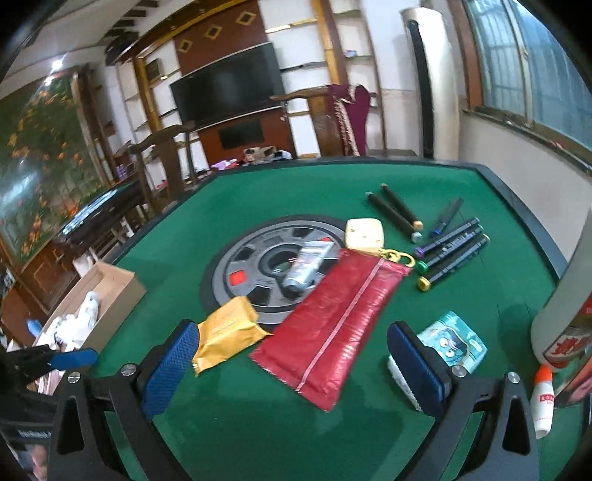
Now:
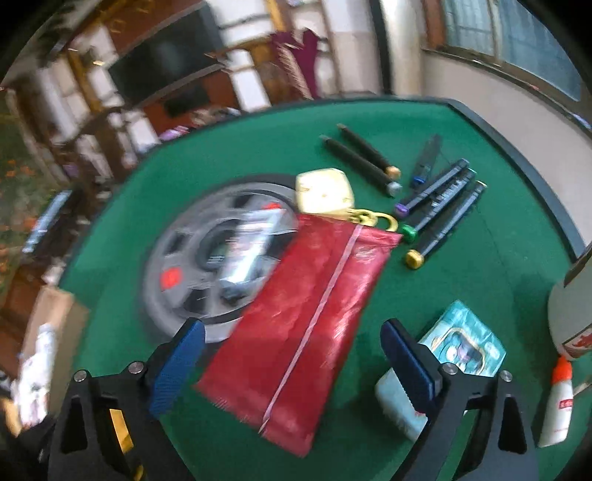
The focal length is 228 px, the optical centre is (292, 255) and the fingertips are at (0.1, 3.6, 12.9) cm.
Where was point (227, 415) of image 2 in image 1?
[273, 376]
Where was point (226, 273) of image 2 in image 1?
[292, 276]
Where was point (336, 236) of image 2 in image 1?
[366, 263]
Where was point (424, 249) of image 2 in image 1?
[431, 278]
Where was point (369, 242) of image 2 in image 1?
[388, 269]
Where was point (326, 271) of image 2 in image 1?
[357, 284]
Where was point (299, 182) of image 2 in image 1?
[349, 225]
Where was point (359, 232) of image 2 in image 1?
[381, 262]
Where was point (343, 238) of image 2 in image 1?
[371, 265]
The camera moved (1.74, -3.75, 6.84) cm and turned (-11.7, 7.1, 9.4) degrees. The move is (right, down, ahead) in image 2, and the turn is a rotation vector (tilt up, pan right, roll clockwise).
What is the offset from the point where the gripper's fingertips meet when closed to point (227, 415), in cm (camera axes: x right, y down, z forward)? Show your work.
Same point in image 1: (273, 376)
Lens distortion: too large to triangulate
Estimated depth ≈ 12.3 cm
Right of the camera ≈ -4.4 cm
Down from the camera ≈ 10.9 cm
From the fingertips = (right, down, depth) − fingertips = (-4.4, 10.9, 12.3) − (0.1, 3.6, 12.9) = (-4.5, 7.3, -0.6) cm
Would the fingertips close on that exact spot? no
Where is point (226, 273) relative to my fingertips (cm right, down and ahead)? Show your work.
Same point in image 1: (292, 276)
Lens distortion: small
With the camera's turn undone = (292, 276) rotated by (11.7, -7.1, -9.4) degrees = (263, 231)
Shift in y = 231 − 273 = -42 px
Pixels from centre = 231 − 255 = -24 px
Depth = (focal length × move down − pixels from centre × move ahead) / shift = (228 × (-3.75) − (-24) × 6.84) / (-42) = (-855 − (-164.16)) / (-42) = -690.84 / (-42) = 16.4 cm
Right of the camera ≈ -5.0 cm
Down from the camera ≈ 1.3 cm
From the fingertips = (right, down, depth) − fingertips = (-5.0, 1.3, 16.4) − (0.1, 3.6, 12.9) = (-5.1, -2.3, 3.5) cm
Would the fingertips close on that exact spot? no
